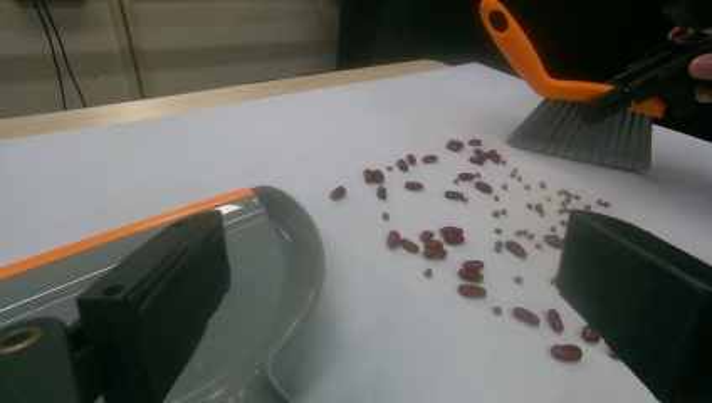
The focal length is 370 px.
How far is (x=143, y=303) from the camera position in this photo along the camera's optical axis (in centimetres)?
5.9

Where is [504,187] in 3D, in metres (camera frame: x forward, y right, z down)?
(0.326, 0.133, -0.013)

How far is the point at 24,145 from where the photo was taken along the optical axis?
291 mm

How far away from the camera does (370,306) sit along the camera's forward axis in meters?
0.207

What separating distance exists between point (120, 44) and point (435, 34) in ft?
3.433

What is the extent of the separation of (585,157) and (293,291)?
350 millimetres

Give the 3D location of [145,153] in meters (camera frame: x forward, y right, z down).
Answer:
(0.304, -0.177, -0.040)

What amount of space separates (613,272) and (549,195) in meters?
0.280

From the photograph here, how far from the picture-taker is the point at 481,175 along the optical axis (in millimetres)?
341

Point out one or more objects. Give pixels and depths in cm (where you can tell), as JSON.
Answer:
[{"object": "brush", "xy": [580, 126]}, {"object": "grey dustpan", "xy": [252, 277], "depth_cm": 21.3}]

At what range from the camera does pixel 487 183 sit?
33.2 cm

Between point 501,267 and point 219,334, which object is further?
point 501,267

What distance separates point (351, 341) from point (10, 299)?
0.549ft

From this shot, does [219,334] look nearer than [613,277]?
No

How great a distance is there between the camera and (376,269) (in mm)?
231

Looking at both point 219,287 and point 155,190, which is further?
point 155,190

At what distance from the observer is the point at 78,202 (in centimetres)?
24.7

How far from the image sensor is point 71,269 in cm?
19.4
